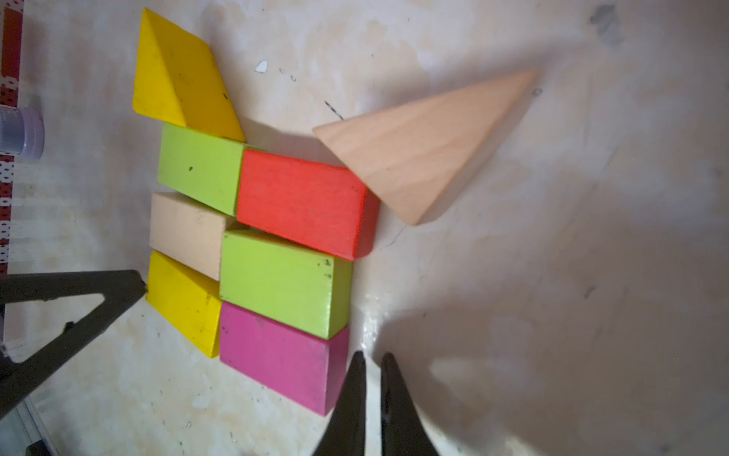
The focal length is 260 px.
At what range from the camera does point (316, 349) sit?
98 millimetres

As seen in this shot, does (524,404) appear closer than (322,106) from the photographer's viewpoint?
Yes

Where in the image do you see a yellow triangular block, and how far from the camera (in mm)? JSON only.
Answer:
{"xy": [186, 71], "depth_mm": 112}

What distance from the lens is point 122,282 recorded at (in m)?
0.136

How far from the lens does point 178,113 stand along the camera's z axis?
103 millimetres

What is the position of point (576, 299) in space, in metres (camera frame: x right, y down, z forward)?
(0.062, 0.020, 0.075)

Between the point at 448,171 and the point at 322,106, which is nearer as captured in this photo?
the point at 448,171

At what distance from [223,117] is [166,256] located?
0.080 metres

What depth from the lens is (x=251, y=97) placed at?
0.124 metres

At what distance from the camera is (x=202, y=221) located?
12.3 cm

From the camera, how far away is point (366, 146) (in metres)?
0.069

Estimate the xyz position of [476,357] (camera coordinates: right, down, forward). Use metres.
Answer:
(0.038, 0.042, 0.087)

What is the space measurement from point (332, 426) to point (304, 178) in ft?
0.239

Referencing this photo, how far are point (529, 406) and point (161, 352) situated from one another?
21.0cm

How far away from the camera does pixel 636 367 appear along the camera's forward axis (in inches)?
2.76

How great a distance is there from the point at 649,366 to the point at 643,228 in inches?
1.37

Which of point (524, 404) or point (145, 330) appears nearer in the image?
point (524, 404)

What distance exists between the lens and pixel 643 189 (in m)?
0.067
